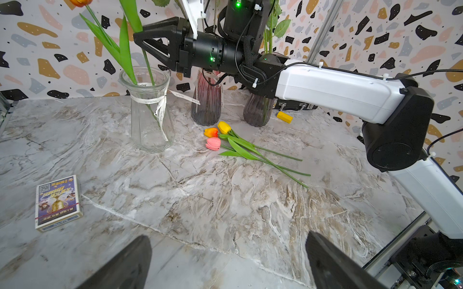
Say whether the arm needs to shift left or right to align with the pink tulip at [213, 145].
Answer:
left
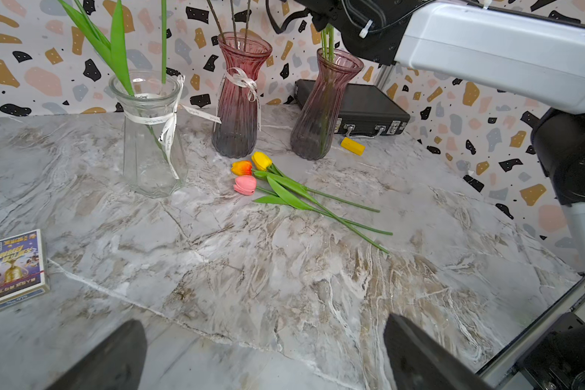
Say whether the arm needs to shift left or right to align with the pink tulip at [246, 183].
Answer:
left
